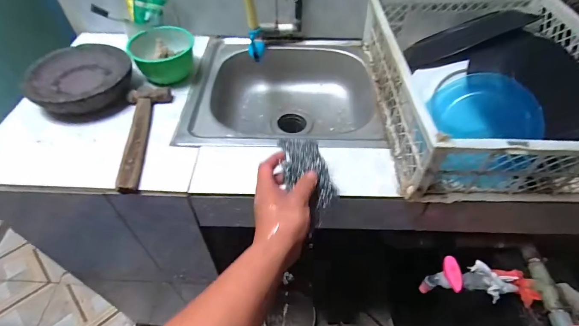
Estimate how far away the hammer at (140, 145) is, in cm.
59.1
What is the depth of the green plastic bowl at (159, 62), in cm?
71.0
